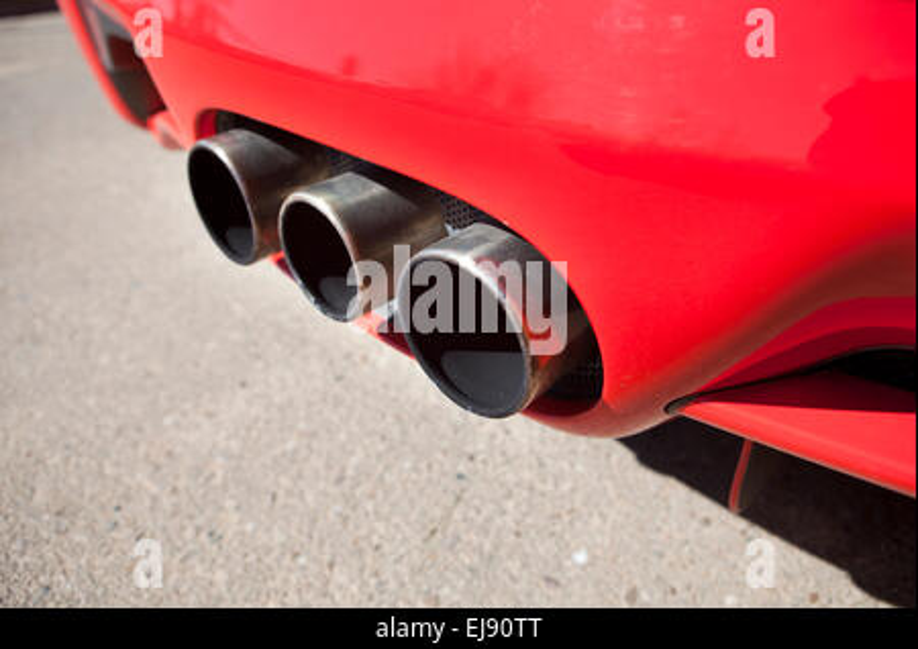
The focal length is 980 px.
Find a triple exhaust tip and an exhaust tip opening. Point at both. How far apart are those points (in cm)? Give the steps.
Triple exhaust tip: pixel (368, 268), depth ≈ 54.1 cm
Exhaust tip opening: pixel (472, 352), depth ≈ 52.8 cm
Offset across the image ≈ 7.4 cm
Depth offset = 54.1 - 52.8 = 1.3 cm
Straight-line distance = sqrt(offset across the image^2 + depth offset^2) = sqrt(7.4^2 + 1.3^2) = 7.5 cm
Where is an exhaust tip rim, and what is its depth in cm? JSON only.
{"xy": [443, 374], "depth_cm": 52.6}
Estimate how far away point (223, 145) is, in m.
0.600
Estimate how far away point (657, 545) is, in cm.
62.4
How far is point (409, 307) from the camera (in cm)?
51.1
